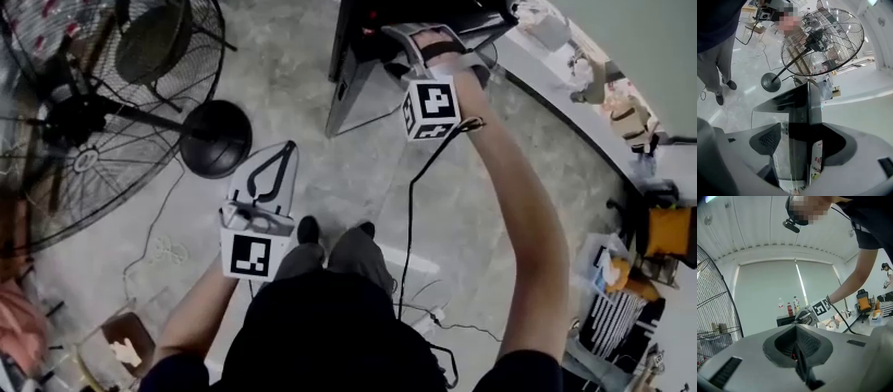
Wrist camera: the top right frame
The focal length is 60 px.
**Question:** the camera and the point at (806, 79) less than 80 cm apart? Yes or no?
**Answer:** No

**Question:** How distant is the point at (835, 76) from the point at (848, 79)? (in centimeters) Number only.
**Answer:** 117

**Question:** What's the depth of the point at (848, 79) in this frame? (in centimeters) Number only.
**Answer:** 152

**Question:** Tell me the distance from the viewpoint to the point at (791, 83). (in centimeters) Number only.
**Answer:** 153

